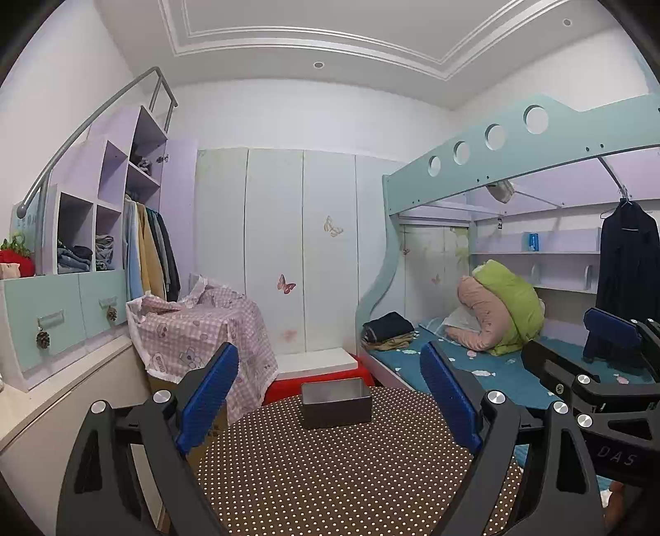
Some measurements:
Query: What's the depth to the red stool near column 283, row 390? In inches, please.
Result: 54.3 inches.
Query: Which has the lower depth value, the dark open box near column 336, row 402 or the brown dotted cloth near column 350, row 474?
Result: The brown dotted cloth.
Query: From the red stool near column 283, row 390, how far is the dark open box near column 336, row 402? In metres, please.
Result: 1.048 metres.
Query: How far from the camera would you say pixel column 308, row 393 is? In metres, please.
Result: 0.507 metres.
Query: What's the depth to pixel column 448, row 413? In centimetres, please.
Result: 8.8 centimetres.
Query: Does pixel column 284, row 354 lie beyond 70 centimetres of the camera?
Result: Yes.
